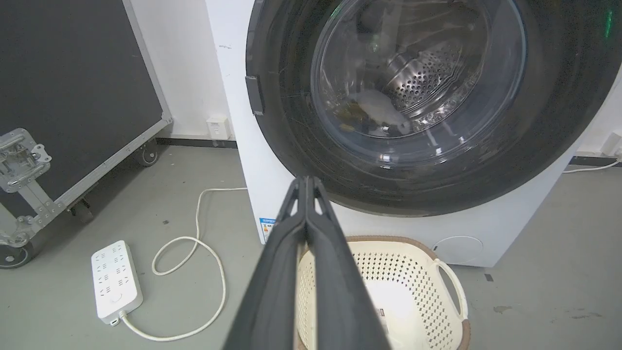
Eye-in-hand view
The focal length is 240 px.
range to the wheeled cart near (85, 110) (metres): 0.73
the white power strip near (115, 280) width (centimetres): 11
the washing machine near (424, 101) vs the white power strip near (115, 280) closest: washing machine
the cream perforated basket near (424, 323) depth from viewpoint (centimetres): 49
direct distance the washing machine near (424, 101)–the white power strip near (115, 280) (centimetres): 85
